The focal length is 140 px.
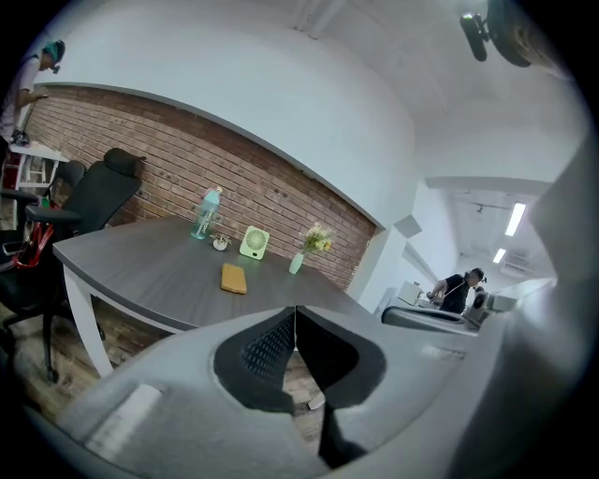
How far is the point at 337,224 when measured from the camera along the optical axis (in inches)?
49.85

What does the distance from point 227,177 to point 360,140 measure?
1.132m

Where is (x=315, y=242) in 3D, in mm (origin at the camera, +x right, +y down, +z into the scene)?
(97, 27, 782)

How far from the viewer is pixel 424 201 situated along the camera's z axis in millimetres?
1248

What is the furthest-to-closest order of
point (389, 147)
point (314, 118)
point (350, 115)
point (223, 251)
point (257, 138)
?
point (389, 147) → point (350, 115) → point (314, 118) → point (257, 138) → point (223, 251)

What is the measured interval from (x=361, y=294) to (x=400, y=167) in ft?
4.768

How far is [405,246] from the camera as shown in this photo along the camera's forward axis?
1663mm

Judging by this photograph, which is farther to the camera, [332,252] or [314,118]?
[332,252]

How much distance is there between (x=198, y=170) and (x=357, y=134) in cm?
129.0

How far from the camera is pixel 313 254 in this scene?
1229 millimetres

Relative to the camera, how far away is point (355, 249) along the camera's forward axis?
1.413m

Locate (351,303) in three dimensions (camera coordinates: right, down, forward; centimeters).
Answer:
(30.9, 38.4, 75.2)

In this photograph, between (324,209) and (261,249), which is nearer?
(261,249)

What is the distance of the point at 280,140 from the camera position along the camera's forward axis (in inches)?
31.87

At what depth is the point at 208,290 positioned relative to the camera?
12.73 inches

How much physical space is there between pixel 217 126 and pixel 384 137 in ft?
4.957

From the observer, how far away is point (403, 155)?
4.244 feet
